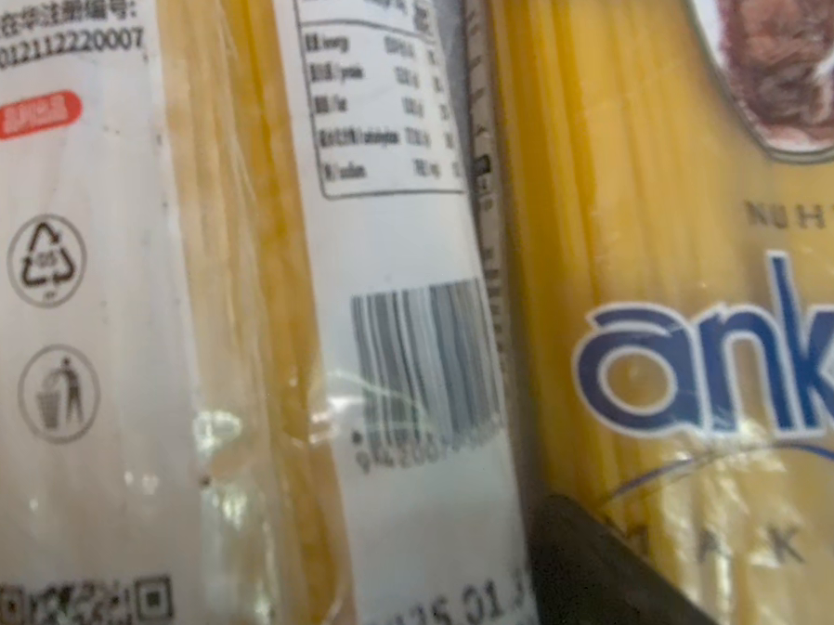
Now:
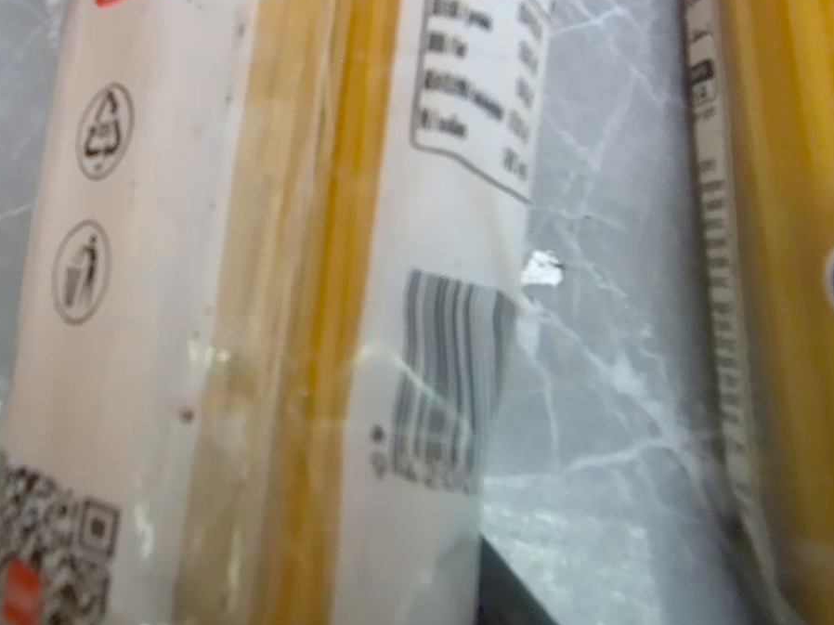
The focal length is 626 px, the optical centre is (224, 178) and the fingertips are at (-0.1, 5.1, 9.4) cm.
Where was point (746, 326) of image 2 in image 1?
[519, 407]
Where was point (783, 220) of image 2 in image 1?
[542, 314]
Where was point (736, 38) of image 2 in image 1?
[506, 139]
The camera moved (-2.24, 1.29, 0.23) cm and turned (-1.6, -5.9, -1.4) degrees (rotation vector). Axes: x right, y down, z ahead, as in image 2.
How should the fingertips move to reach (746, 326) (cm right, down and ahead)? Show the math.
Same point in image 1: (519, 407)
Lens distortion: small
With the camera's turn undone = (519, 407) rotated by (1.6, 5.9, 1.4) degrees = (593, 408)
Parallax in x = 593 − 746 = -153 px
Pixels from centre = 593 − 224 = 369 px
Depth = (focal length × move right − pixels from centre × move ahead) ÷ parallax = (626 × (-2.24) − 369 × 0.23) ÷ (-153) = (-1402.24 − 84.87) ÷ (-153) = -1487.11 ÷ (-153) = 9.7 cm
Right of the camera ≈ 8.1 cm
Down from the camera ≈ 2.1 cm
From the fingertips = (right, down, depth) − fingertips = (8.1, 2.1, 9.7) − (-0.1, 5.1, 9.4) = (8.2, -3.0, 0.3) cm
Would closing now pinch that exact spot? no
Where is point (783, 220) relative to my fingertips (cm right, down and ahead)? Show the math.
Same point in image 1: (542, 314)
Lens distortion: small
With the camera's turn undone = (542, 314) rotated by (1.6, 5.9, 1.4) degrees = (622, 312)
Parallax in x = 622 − 783 = -161 px
Pixels from centre = 622 − 224 = 398 px
Depth = (focal length × move right − pixels from centre × move ahead) ÷ parallax = (626 × (-2.24) − 398 × 0.23) ÷ (-161) = (-1402.24 − 91.54) ÷ (-161) = -1493.78 ÷ (-161) = 9.3 cm
Right of the camera = (x − centre x) × depth ÷ focal length = (783 − 224) × 9.3 ÷ 626 = 8.3 cm
Down from the camera = (y − centre y) × depth ÷ focal length = (220 − 178) × 9.3 ÷ 626 = 0.6 cm
From the fingertips = (right, down, depth) − fingertips = (8.3, 0.6, 9.3) − (-0.1, 5.1, 9.4) = (8.4, -4.5, -0.1) cm
Would closing now pinch that exact spot? no
